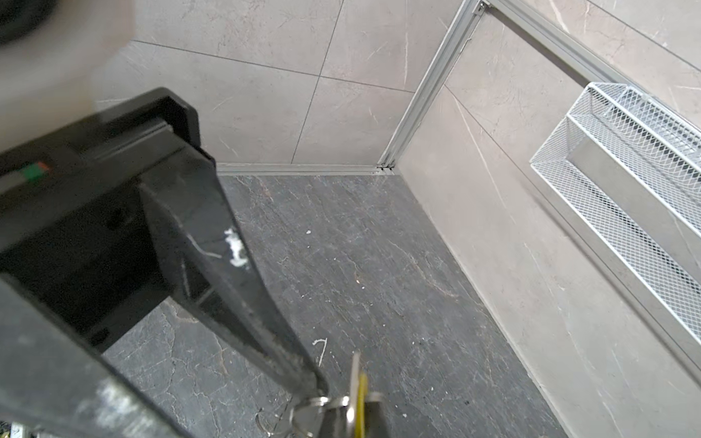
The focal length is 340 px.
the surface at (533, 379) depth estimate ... 25 in
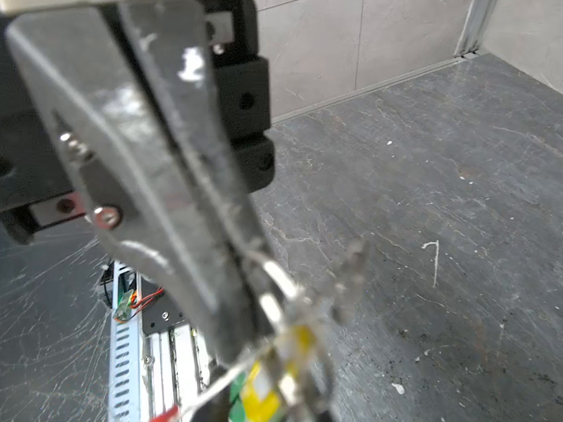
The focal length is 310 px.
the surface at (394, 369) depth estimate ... 14 in
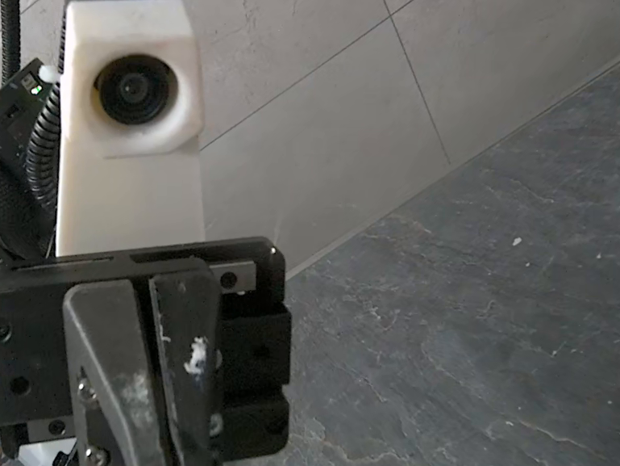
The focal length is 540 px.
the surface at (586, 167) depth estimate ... 25 in
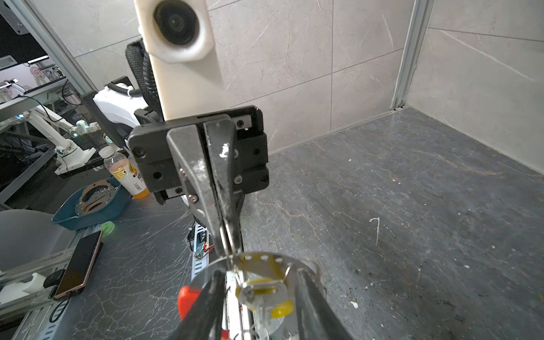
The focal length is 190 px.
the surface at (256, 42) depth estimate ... 23 in
